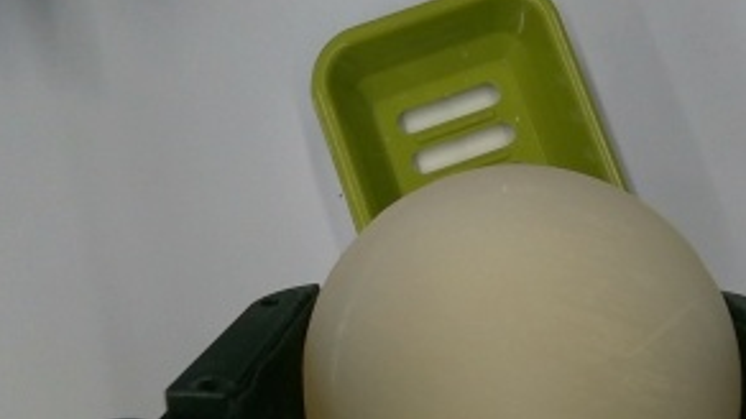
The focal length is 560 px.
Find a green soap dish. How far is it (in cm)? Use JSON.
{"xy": [448, 88], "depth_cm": 22.5}
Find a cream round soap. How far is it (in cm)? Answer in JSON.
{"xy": [525, 364], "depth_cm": 7.3}
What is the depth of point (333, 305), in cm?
8.0
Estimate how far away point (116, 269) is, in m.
0.23
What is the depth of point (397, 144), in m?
0.22
